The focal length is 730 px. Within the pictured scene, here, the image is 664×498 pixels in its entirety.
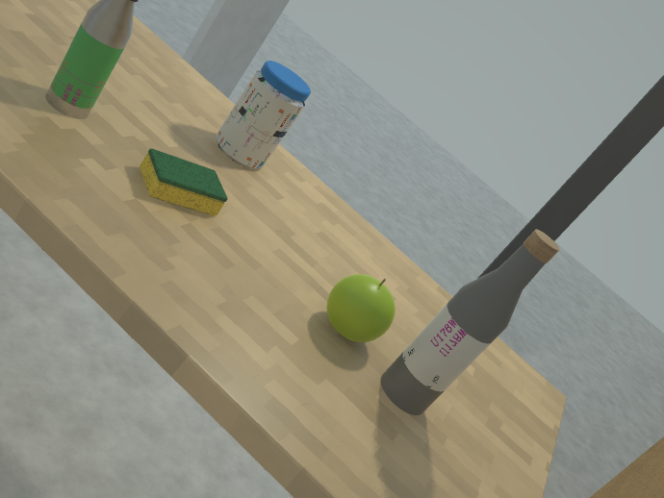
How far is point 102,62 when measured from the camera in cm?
79.8

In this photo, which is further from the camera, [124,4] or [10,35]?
[10,35]

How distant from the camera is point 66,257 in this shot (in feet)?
2.161

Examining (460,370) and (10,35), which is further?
(10,35)

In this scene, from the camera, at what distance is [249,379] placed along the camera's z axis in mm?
656

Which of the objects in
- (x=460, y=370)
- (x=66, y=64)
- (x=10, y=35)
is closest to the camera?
(x=460, y=370)

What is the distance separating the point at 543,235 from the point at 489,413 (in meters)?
0.274

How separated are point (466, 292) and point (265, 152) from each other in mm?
394

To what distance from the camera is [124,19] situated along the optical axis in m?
0.783

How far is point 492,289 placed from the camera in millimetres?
715

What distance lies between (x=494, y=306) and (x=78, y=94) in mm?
506

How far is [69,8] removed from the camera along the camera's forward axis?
107.2cm

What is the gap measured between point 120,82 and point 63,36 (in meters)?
0.101

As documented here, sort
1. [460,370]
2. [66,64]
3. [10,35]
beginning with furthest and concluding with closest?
1. [10,35]
2. [66,64]
3. [460,370]

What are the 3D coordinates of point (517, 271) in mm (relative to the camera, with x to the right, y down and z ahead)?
(179, 22, 707)

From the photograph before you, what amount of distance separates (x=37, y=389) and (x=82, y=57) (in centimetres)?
87.2

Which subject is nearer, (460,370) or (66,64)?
(460,370)

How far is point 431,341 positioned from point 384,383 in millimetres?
76

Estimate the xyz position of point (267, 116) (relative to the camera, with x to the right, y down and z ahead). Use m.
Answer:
(-0.086, -0.175, 0.965)

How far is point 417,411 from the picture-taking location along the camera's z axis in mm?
774

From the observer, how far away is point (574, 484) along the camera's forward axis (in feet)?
8.192

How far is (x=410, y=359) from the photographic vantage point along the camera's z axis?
0.760m

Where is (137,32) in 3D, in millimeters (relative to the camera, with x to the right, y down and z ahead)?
(-310, -346, 1163)
